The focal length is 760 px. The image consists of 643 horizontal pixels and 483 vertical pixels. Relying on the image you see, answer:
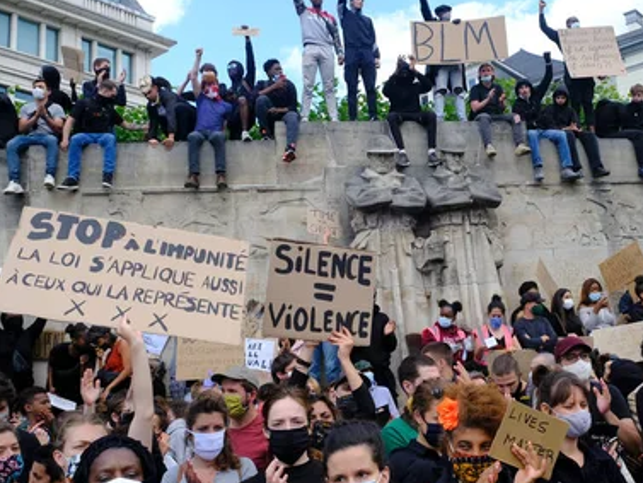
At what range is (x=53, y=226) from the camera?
663cm

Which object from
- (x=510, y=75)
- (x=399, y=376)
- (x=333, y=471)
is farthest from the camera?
(x=510, y=75)

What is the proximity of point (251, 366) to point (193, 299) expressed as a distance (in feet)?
9.07

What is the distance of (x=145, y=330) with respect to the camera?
6475 millimetres

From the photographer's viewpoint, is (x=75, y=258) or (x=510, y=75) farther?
(x=510, y=75)

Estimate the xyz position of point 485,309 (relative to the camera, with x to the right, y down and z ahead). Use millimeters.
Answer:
(2831, 1179, 13036)

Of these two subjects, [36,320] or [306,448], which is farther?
[36,320]

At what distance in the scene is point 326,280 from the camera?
7233 millimetres

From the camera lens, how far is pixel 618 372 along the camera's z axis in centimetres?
683

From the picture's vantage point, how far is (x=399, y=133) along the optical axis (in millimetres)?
13933

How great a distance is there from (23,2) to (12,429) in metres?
43.2

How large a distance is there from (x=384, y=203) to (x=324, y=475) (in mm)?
9494

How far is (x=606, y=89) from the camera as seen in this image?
35362mm

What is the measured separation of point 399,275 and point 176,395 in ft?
15.8

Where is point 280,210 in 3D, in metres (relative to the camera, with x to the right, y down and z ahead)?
(-0.73, -0.56, 13.84)

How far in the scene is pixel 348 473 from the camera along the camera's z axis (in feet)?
11.5

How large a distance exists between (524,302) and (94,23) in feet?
132

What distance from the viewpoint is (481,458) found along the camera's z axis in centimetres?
374

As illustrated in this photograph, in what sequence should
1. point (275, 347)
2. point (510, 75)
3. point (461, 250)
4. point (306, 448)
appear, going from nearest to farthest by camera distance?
point (306, 448) → point (275, 347) → point (461, 250) → point (510, 75)

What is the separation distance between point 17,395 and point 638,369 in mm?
5504

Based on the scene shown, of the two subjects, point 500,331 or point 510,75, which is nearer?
point 500,331

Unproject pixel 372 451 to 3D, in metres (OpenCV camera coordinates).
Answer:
(0.24, 0.98, 3.61)

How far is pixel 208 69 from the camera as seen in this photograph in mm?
13557
